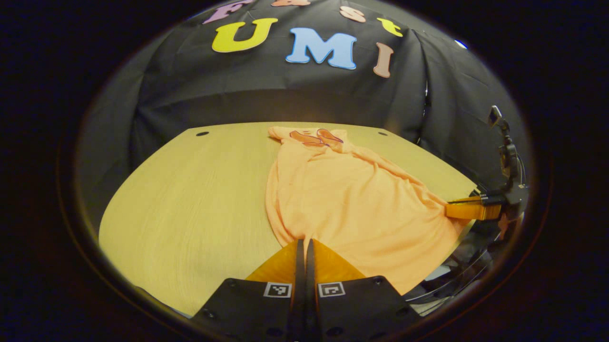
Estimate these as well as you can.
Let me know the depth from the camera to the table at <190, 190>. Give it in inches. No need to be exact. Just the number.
9

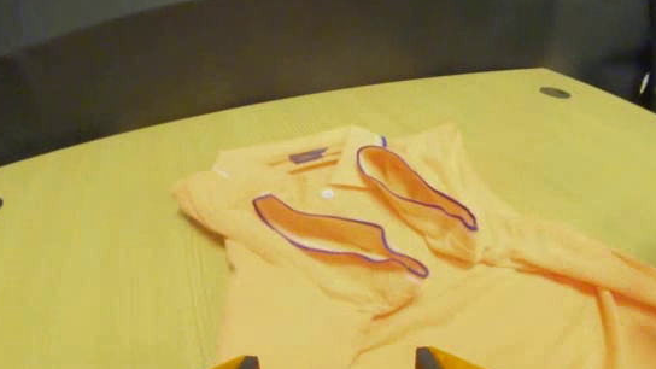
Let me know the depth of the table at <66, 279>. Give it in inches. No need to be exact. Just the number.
10

